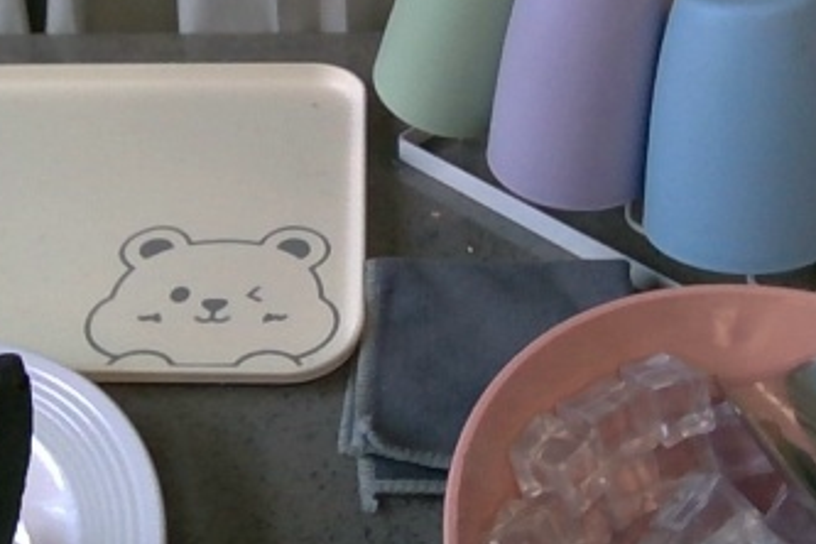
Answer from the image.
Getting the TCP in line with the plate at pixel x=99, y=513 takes 9.9 centimeters to the left and 20.6 centimeters down.
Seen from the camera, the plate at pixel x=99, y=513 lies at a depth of 34.1 centimeters.
